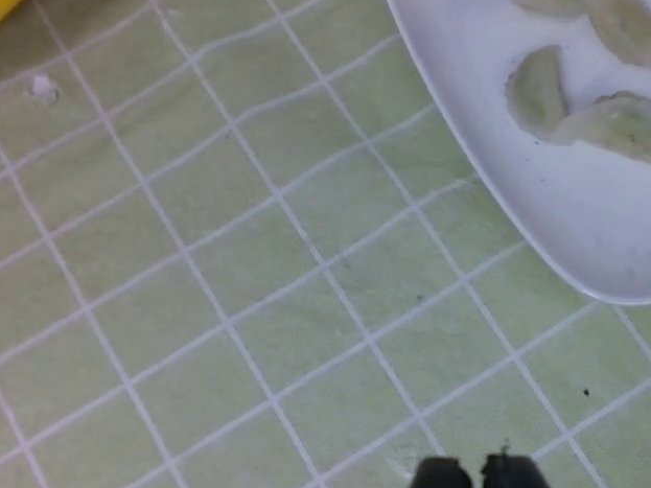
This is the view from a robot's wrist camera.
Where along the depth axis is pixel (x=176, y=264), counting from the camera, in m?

0.427 meters

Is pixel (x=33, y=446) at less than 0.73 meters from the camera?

yep

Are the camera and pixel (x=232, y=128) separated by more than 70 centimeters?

nope

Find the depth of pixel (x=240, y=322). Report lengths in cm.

41.3 centimeters

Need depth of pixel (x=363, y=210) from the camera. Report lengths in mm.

419 millimeters

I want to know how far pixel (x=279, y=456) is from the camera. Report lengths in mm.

391 millimeters

